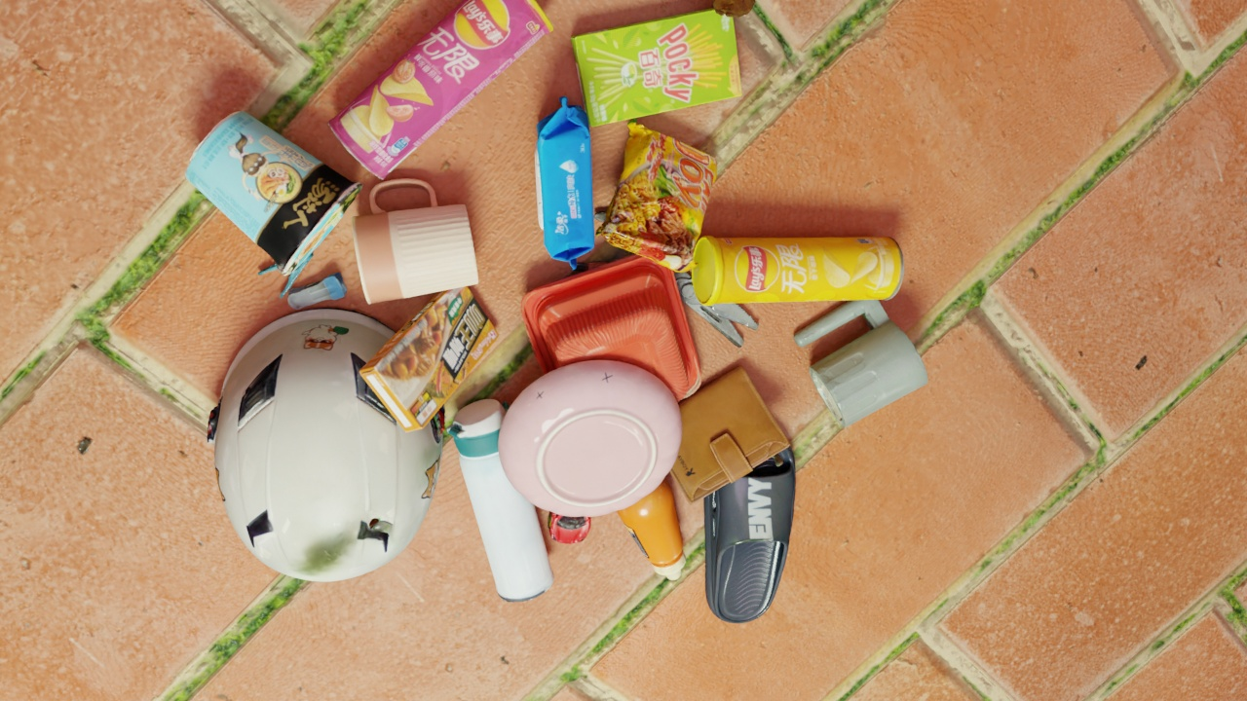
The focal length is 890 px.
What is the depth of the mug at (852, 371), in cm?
99.7
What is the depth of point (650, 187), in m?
0.859
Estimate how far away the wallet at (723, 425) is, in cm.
98.9
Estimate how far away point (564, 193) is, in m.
0.824
